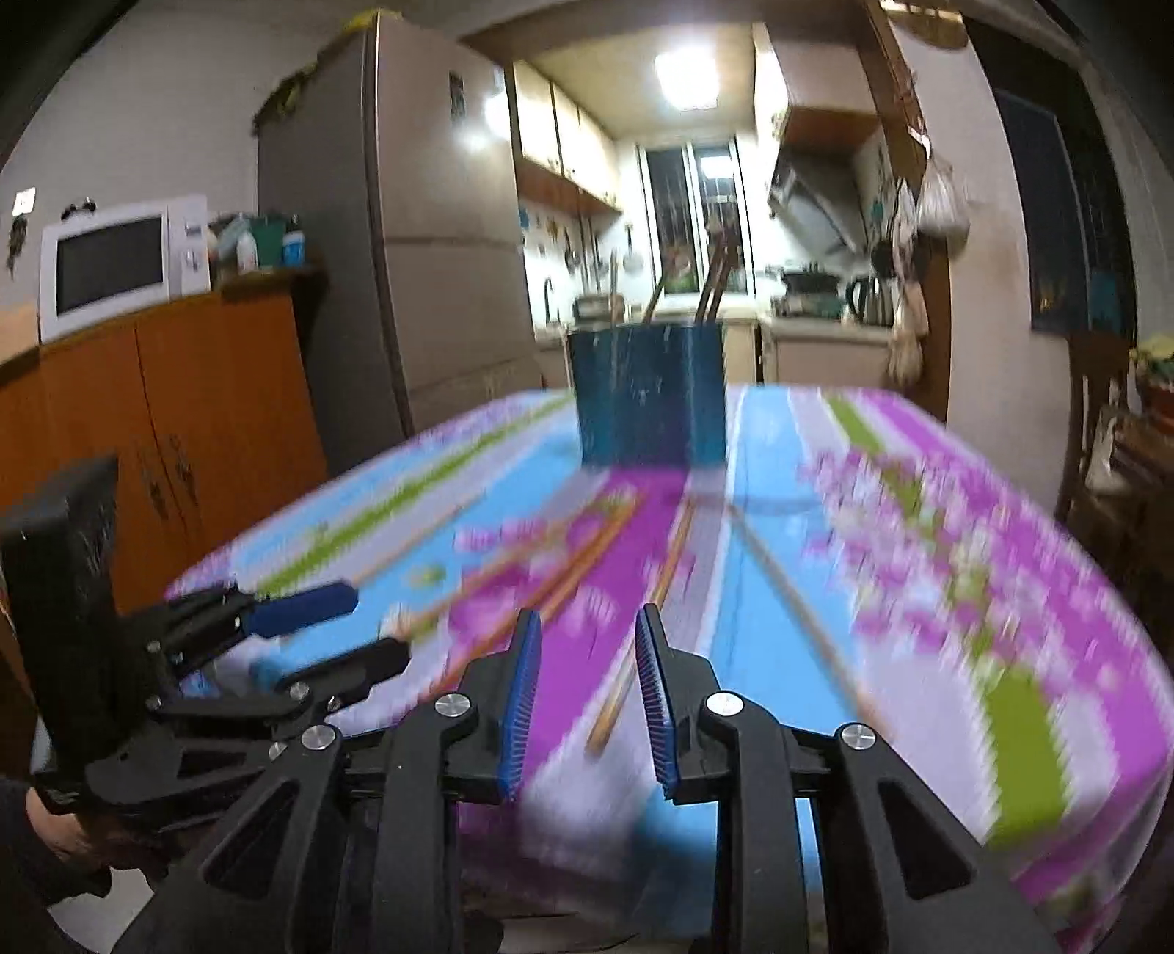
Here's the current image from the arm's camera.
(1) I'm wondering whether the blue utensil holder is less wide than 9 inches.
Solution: Yep
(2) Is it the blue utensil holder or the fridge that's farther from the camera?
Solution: fridge
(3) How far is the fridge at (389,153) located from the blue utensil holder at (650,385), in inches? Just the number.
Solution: 34.2
